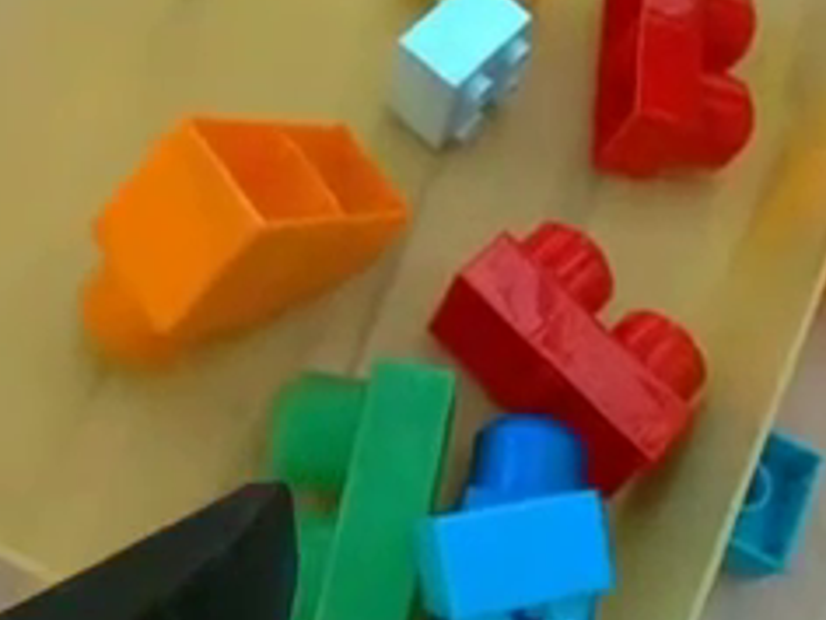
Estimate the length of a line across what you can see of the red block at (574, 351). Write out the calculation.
Physical size ≈ 6.4 cm
Endpoints: (477, 258), (674, 447)
Apparent size = √((674 − 477)² + (447 − 258)²) = 273 px
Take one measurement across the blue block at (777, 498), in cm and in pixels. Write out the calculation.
Physical size ≈ 3.4 cm
Endpoints: (751, 577), (795, 444)
Apparent size = √((795 − 751)² + (577 − 444)²) = 140 px
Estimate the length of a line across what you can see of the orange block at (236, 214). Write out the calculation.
Physical size ≈ 7.4 cm
Endpoints: (84, 291), (363, 151)
Apparent size = √((363 − 84)² + (291 − 151)²) = 312 px
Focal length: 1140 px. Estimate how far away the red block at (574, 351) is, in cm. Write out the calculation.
Depth = focal length × physical size / apparent size = 1140 × 6.4 / 273 = 26.7 cm
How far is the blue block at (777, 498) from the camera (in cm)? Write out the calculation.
Depth = focal length × physical size / apparent size = 1140 × 3.4 / 140 = 27.7 cm
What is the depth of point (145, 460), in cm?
26.5
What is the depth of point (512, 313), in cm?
26.5
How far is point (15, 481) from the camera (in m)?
0.257
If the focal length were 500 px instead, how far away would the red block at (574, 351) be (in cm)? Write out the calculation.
Depth = focal length × physical size / apparent size = 500 × 6.4 / 273 = 11.7 cm
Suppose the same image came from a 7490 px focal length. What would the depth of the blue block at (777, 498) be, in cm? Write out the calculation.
Depth = focal length × physical size / apparent size = 7490 × 3.4 / 140 = 181.9 cm
